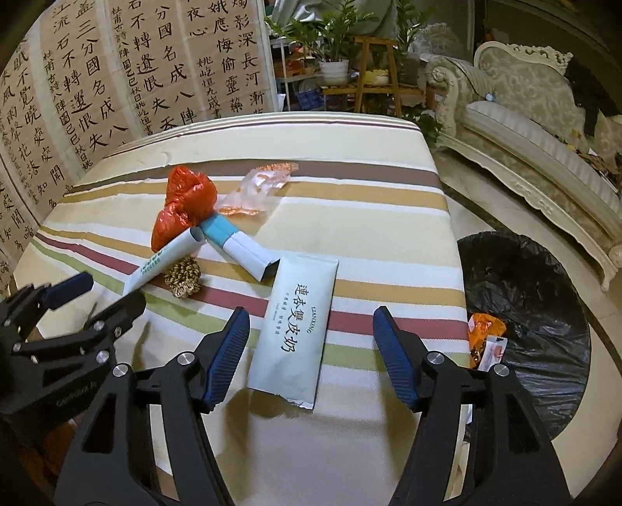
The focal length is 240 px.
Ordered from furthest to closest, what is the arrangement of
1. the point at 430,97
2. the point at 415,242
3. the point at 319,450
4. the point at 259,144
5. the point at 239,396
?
the point at 430,97 → the point at 259,144 → the point at 415,242 → the point at 239,396 → the point at 319,450

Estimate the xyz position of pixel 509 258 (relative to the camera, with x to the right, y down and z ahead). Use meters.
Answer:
(0.281, 0.010, 0.257)

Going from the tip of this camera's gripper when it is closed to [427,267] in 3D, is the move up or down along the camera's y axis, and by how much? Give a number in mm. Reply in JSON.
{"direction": "up", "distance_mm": 26}

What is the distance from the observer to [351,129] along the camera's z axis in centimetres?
29.7

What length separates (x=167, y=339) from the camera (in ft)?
0.419

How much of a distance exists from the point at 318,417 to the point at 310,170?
21.0 centimetres

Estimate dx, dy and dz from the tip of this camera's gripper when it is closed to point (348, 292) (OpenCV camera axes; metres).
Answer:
(0.021, -0.012, 0.012)

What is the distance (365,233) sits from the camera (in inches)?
6.70

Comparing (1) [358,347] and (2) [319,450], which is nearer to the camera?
(2) [319,450]

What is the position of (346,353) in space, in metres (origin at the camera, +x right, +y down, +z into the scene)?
(0.018, 0.054, 0.117)

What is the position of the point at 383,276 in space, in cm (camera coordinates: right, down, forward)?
(4.5, 1.6, 14.5)

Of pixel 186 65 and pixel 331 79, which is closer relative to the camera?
pixel 186 65

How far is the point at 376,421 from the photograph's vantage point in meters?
0.092

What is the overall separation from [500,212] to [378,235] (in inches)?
53.69

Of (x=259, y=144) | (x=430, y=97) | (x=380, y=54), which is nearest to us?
(x=259, y=144)

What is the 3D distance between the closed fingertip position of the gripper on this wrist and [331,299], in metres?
0.017

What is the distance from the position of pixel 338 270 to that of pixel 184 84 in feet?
3.291

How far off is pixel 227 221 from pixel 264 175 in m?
0.052

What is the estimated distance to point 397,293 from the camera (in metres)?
0.137

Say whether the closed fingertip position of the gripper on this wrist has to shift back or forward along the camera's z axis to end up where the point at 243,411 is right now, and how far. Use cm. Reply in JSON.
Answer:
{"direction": "back", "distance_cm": 2.9}

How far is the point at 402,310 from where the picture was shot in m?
0.129

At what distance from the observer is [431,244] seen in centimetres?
15.8

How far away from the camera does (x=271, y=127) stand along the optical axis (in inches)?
12.72

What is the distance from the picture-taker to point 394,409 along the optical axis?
0.310ft

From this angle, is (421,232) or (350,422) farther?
(421,232)

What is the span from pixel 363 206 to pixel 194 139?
323 mm

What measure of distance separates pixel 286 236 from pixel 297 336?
0.081m
